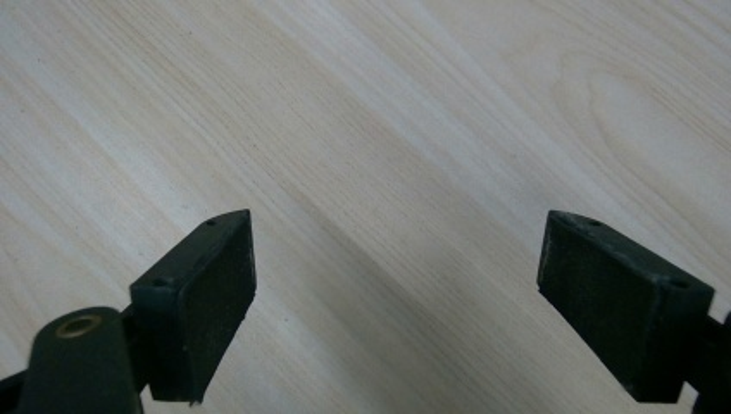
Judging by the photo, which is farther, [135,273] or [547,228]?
[135,273]

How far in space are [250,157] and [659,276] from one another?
0.123 m

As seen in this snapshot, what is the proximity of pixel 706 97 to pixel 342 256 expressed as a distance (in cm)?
14.9

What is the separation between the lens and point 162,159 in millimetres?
139

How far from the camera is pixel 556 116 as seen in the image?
14.0 centimetres

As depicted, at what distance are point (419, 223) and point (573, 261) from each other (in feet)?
0.187

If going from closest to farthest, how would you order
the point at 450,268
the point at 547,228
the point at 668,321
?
1. the point at 668,321
2. the point at 547,228
3. the point at 450,268

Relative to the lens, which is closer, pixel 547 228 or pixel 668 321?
pixel 668 321

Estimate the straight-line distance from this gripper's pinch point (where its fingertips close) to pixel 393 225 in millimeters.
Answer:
22

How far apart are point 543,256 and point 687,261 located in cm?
7.7

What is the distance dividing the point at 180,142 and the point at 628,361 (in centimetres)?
14.8

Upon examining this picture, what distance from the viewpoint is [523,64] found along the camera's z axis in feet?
0.471

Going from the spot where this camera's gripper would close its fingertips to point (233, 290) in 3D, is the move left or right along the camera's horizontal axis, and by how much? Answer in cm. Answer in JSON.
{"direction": "left", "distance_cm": 3.9}

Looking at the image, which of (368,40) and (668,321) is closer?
(668,321)

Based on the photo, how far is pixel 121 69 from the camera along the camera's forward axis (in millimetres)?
145

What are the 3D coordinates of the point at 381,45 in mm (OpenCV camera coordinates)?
(7, -63, 145)

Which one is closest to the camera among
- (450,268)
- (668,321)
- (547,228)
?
(668,321)

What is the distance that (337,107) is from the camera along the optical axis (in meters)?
0.142

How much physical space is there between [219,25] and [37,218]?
9.9 cm

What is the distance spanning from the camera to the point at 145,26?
148 mm

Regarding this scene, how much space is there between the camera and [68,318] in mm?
64

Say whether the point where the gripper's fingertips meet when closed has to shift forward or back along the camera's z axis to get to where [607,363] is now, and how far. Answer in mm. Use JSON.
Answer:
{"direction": "back", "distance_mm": 36}

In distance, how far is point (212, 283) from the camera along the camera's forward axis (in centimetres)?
7.5

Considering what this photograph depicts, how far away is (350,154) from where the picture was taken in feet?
0.455

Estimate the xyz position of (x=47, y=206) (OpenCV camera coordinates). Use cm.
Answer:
(-11.6, -0.1, 13.6)

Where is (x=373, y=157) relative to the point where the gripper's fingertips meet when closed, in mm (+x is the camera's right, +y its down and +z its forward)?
(-6, -27, 26)

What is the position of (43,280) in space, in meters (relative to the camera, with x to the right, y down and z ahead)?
(-0.114, 0.026, 0.132)
